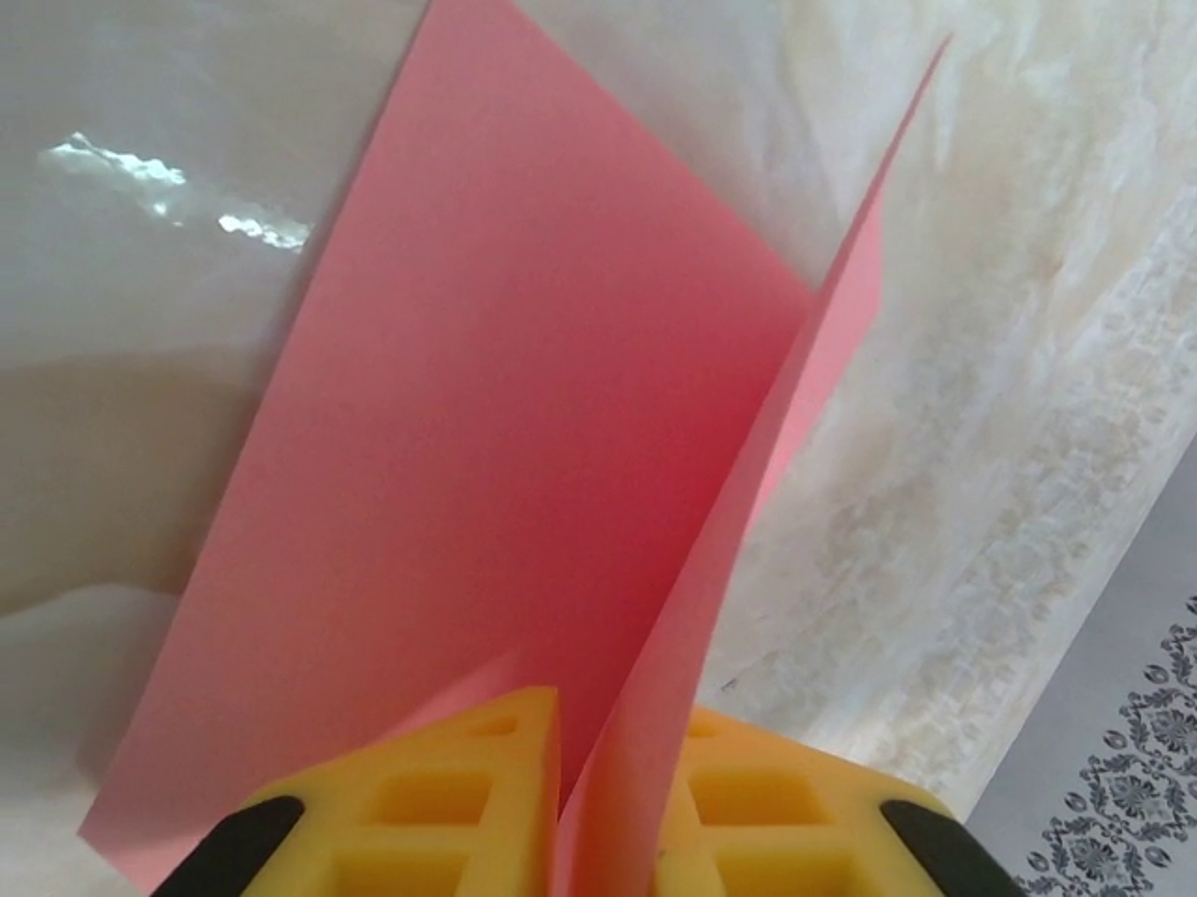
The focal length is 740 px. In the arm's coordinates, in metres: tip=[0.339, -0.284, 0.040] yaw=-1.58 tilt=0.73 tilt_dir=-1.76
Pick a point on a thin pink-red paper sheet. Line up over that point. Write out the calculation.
Thin pink-red paper sheet: pixel (550, 372)
Where the gripper would land: (491, 625)
Error right in the picture ~ 0.013 m
Error up in the picture ~ 0.037 m
Picture right, in the arm's axes = (cos(yaw), sin(yaw)) = (cos(-1.58), sin(-1.58)) = (-0.009, -1.000)
Picture up, in the arm's axes = (-sin(yaw), cos(yaw)) = (1.000, -0.009)
Move = error right * picture right + error up * picture up = 0.013 * (-0.009, -1.000) + 0.037 * (1.000, -0.009) = (0.037, -0.013) m
Goal = tip + move = (0.339, -0.284) + (0.037, -0.013) = (0.376, -0.297) m
Length of the move = sqrt(0.037**2 + (-0.013)**2) = 0.039 m
Lined up before moving (within 0.02 m)? 0.039 >= 0.02, so no
